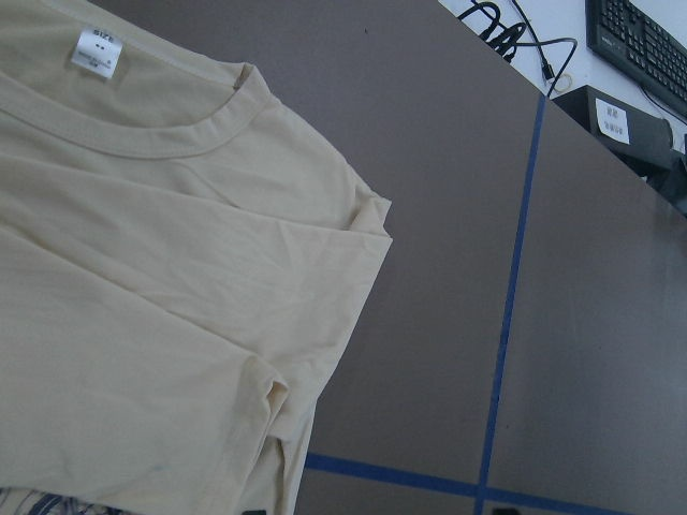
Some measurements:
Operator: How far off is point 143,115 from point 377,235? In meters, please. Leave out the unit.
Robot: 0.177
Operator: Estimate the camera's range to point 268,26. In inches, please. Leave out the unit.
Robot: 13.4
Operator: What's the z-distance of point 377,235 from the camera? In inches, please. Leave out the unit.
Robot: 14.7
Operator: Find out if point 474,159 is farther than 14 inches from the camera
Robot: yes
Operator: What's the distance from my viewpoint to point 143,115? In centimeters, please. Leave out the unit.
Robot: 28.5
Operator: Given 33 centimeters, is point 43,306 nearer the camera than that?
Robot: yes
